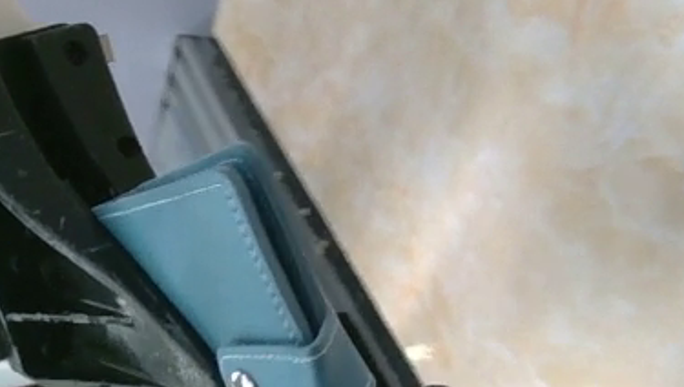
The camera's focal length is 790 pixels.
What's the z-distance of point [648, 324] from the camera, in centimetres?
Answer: 30.9 centimetres
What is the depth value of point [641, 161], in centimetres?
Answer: 31.6 centimetres
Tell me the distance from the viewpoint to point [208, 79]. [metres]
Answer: 0.698 metres
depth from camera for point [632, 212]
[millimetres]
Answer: 318 millimetres
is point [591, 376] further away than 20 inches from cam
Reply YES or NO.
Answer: NO
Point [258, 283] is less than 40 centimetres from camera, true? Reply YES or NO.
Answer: YES
